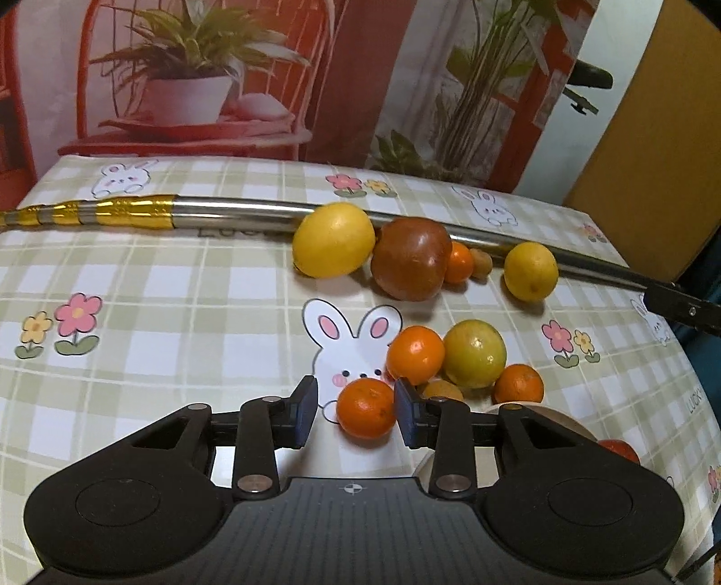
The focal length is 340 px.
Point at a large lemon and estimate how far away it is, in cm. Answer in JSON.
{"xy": [333, 238], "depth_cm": 22.2}
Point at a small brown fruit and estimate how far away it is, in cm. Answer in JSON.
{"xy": [481, 263], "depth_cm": 28.8}
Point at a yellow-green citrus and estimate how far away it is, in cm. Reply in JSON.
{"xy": [474, 353], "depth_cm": 19.9}
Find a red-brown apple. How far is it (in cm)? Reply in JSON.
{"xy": [412, 258], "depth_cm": 22.5}
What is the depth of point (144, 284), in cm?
21.0
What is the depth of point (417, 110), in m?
0.529
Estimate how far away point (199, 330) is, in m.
0.200
